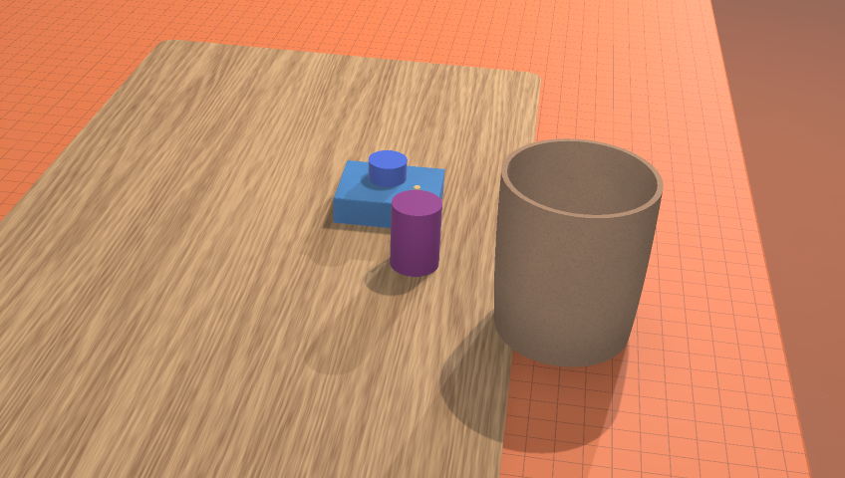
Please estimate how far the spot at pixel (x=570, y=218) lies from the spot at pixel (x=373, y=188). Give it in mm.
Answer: 215
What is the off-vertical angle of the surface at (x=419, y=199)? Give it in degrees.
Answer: 90
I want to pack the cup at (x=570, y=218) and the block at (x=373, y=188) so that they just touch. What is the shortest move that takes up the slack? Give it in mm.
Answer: 83
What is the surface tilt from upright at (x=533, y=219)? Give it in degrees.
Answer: 0
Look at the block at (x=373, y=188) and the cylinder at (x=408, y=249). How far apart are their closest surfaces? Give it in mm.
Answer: 23
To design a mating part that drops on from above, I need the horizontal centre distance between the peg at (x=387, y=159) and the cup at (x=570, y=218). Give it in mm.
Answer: 178
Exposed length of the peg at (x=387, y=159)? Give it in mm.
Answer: 14
